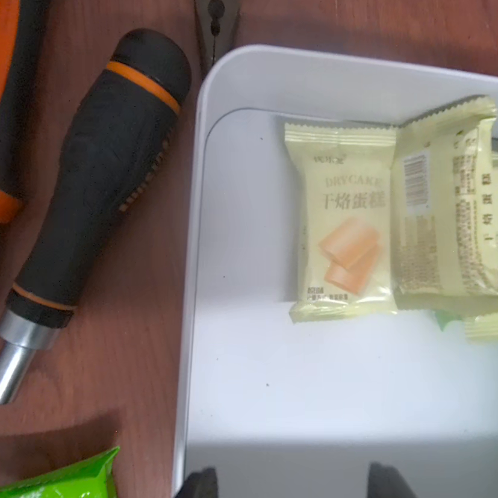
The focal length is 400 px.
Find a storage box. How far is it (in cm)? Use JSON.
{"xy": [302, 401], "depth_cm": 19.6}
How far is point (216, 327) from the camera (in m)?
0.19
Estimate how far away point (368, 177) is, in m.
0.20
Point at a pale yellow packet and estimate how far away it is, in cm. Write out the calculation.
Position in the image: (342, 158)
Edge pixels: (340, 127), (340, 318)
Span in the image = 318 - 127 = 191 px
Real span ≈ 8.7 cm
Distance from the camera = focal length · real span / span in the image = 400 · 8.7 / 191 = 18.2 cm
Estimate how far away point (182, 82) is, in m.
0.17
